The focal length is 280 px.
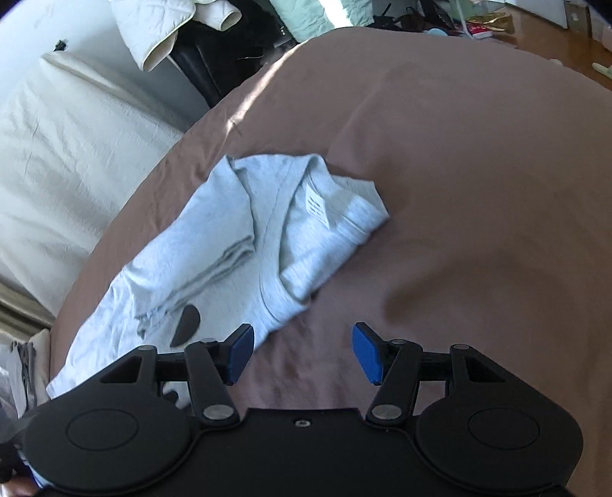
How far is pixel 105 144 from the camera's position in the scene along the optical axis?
2.023 ft

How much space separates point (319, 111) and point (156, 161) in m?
0.601

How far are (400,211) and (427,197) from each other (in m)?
0.024

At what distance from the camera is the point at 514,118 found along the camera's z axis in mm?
173

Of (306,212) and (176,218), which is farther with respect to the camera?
(176,218)

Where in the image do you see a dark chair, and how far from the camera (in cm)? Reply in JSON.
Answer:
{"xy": [214, 65], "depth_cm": 69.8}

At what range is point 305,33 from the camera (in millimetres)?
674

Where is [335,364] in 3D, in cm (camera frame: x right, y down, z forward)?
(2.2, 6.5, 18.4)

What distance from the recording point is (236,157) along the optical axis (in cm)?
36.3

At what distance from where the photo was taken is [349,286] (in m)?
0.201

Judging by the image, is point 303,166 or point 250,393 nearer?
point 250,393

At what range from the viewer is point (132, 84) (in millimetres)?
630

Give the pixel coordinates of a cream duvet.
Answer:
(65,161)

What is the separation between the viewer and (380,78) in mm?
284

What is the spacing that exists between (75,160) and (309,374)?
2.848ft

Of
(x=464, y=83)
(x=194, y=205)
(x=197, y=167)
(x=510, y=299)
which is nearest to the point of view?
(x=510, y=299)

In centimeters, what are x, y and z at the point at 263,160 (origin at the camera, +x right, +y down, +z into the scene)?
(-4.4, -12.1, 30.6)

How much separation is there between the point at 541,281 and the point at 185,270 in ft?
1.033

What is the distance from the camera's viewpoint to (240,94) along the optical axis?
0.507 m
